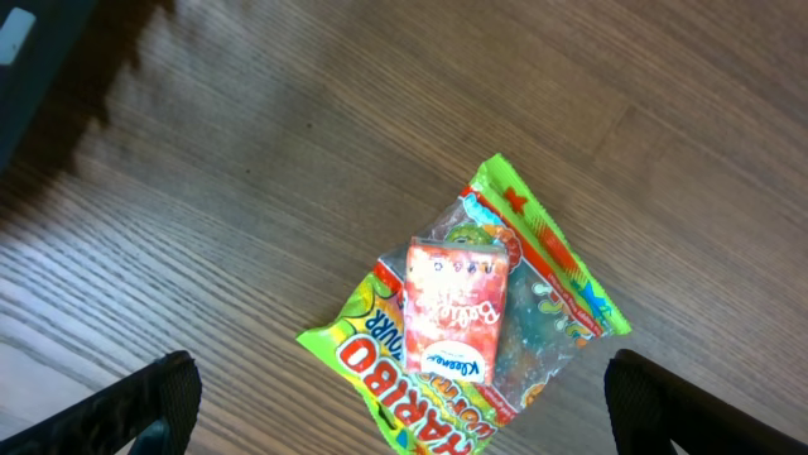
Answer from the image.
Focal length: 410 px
**Question:** How far should the end effector advance along its axis to be level with the Haribo bag at (438,416)?
A: 201 millimeters
B: 395 millimeters
C: 102 millimeters
**Answer:** C

**Question:** What is the lateral distance, with direction, from the gripper tips to the Haribo bag at (438,416)?
A: right: 21 millimeters
B: left: 21 millimeters
**Answer:** A

**Question:** How much up-down offset separates the Haribo bag at (438,416) from the TCP's approach line in the tool frame?
A: up: 140 millimeters
B: down: 140 millimeters
**Answer:** B

